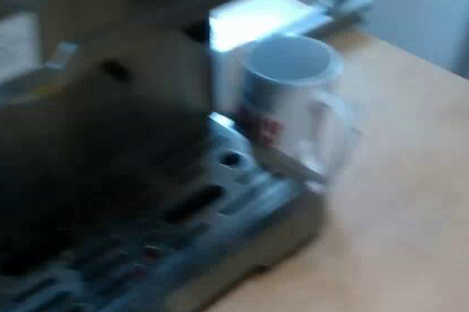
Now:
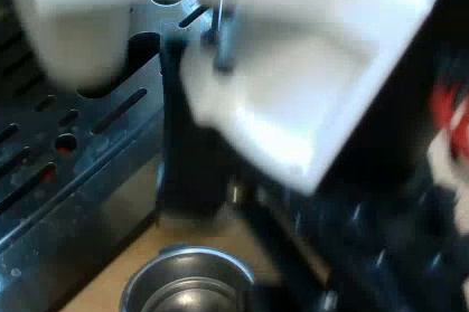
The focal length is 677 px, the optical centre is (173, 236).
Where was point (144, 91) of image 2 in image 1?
[208, 224]
